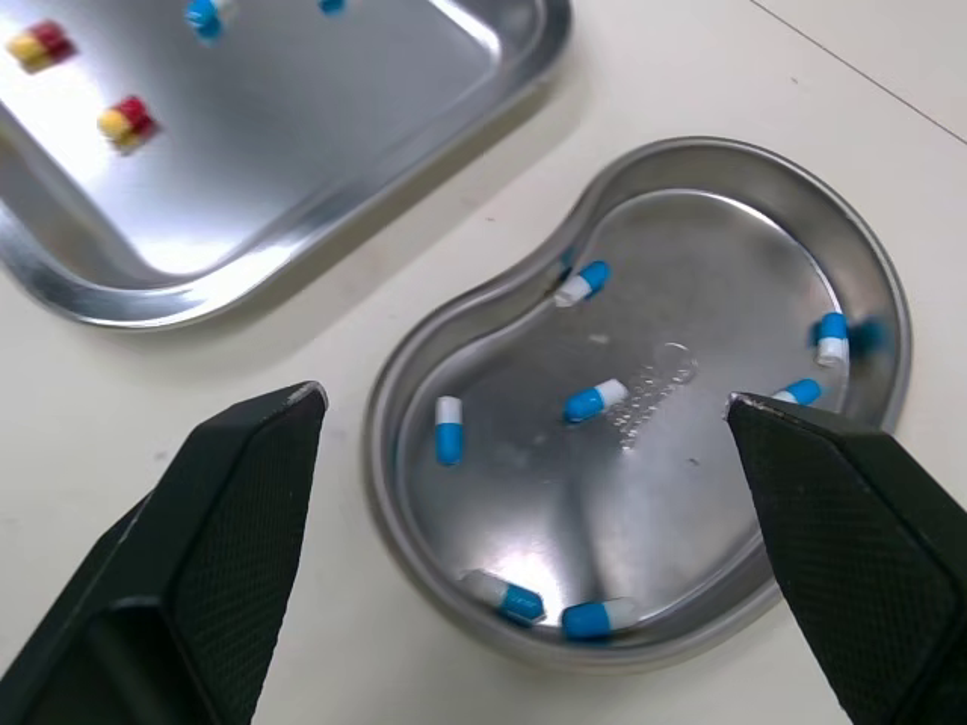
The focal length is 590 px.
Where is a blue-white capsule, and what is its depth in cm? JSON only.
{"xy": [590, 280], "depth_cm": 19.5}
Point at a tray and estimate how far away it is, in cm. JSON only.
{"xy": [730, 248], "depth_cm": 21.1}
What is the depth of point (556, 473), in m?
0.179
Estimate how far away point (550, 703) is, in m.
0.155
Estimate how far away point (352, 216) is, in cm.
18.7
